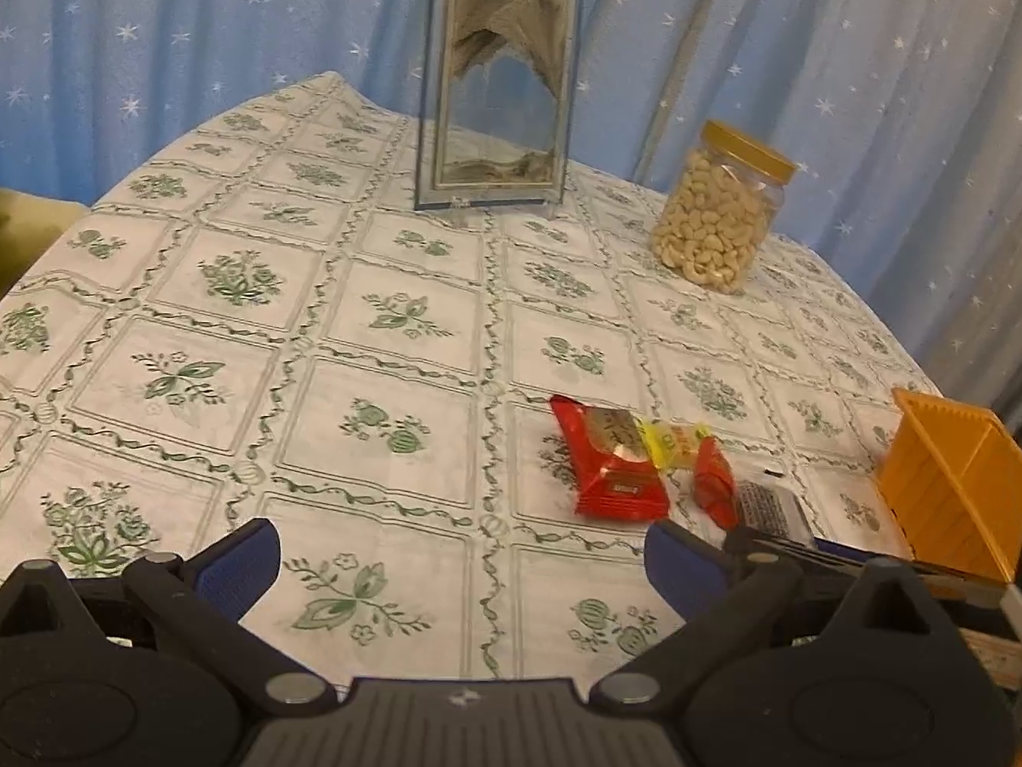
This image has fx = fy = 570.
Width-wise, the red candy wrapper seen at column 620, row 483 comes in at 3 centimetres.
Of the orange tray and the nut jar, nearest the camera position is the orange tray.
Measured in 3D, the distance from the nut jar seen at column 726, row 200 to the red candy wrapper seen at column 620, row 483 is 32 centimetres.
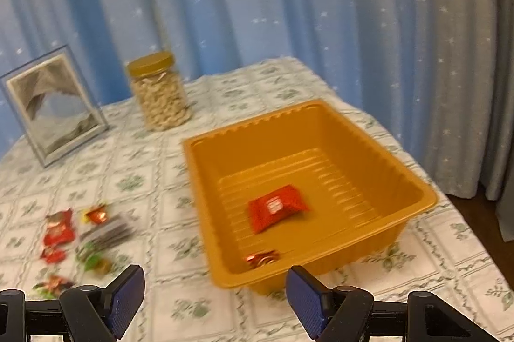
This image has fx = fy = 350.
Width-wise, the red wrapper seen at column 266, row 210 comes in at 3 centimetres.
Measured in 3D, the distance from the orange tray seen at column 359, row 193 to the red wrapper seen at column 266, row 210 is 12 centimetres.
